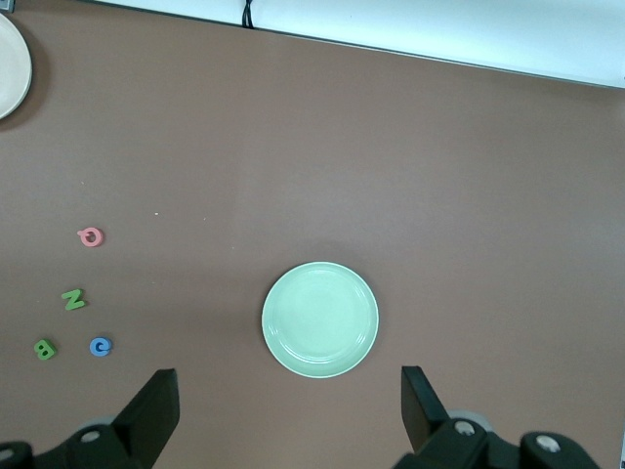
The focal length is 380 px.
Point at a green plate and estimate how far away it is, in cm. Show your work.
Position in the image: (321, 319)
Endpoints: (261, 320), (379, 320)
Span in the image = 379 − 261 = 118 px
True span ≈ 20.3 cm
Depth = focal length × true span / span in the image = 380 × 20.3 / 118 = 65.4 cm
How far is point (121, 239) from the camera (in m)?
0.64
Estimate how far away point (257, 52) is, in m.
0.65
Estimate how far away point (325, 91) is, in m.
0.66
